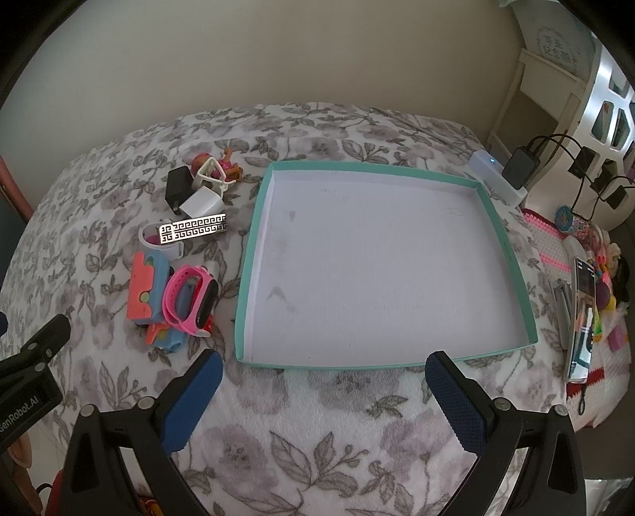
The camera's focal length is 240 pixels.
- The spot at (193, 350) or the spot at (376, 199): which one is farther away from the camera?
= spot at (376, 199)
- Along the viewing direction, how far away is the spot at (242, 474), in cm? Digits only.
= 14.7
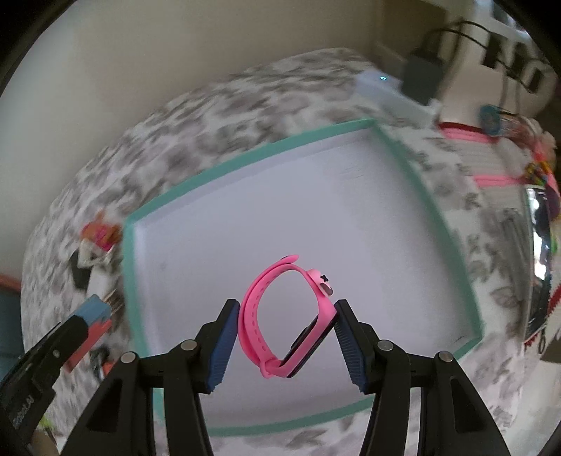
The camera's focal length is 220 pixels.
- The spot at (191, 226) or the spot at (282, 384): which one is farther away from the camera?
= spot at (191, 226)
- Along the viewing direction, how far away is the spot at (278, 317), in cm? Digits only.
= 16.6
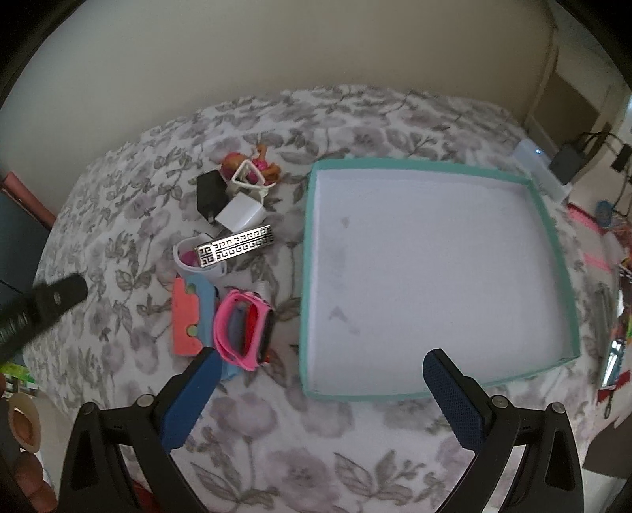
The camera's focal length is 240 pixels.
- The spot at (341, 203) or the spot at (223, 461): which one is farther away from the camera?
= spot at (341, 203)
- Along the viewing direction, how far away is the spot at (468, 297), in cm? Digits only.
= 19.8
